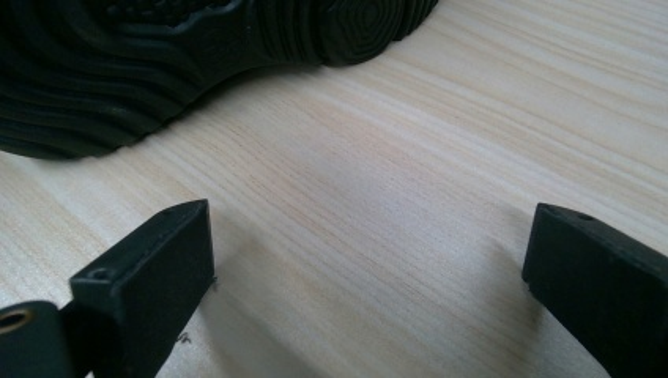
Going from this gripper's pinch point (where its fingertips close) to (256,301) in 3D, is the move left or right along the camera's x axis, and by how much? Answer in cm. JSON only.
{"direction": "left", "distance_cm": 3.1}

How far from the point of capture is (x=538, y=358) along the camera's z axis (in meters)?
0.091

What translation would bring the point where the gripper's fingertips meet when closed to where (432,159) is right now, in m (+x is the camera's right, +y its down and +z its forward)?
(0.025, -0.016, 0.006)

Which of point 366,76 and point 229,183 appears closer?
point 229,183

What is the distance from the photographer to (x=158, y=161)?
0.118 m

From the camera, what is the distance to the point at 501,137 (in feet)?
0.400

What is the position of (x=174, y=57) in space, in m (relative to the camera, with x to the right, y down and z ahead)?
(-0.047, -0.039, 0.101)

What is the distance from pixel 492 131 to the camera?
0.123 m

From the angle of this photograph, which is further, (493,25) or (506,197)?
(493,25)

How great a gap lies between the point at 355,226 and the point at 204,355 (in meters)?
0.055

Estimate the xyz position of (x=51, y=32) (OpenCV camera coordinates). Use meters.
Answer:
(-0.069, -0.038, 0.083)

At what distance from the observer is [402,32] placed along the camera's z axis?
0.458 feet

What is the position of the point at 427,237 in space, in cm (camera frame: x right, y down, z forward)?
(2.9, 1.5, 10.6)

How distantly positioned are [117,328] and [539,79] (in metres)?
0.155

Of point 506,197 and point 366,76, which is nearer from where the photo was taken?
point 506,197

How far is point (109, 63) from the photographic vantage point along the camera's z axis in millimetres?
95

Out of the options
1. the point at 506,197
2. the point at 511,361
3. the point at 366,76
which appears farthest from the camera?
the point at 366,76

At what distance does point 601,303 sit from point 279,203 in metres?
0.084

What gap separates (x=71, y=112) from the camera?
10.0cm

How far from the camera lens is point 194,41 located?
101 mm

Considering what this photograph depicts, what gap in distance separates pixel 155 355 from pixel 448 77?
0.130 meters

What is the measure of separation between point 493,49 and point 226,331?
5.70 inches

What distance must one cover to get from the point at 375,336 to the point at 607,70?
0.139 metres

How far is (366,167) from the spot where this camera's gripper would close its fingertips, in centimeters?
1.5

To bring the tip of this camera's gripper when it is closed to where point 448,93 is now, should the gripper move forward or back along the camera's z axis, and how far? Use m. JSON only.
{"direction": "forward", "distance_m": 0.019}

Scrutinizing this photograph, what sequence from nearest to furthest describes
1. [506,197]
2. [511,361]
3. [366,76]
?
[511,361] → [506,197] → [366,76]

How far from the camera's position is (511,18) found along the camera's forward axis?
0.150 metres
